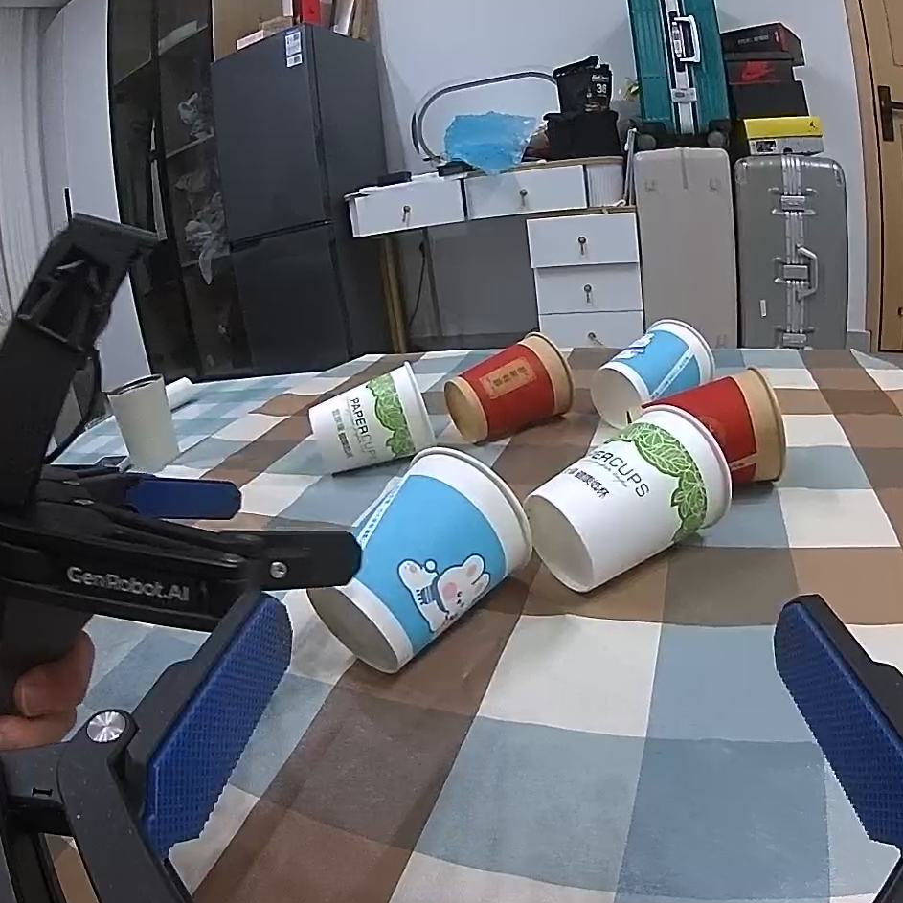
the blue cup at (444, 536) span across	6.1 centimeters
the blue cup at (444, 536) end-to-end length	10.0 centimeters
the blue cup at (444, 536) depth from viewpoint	23.9 centimeters
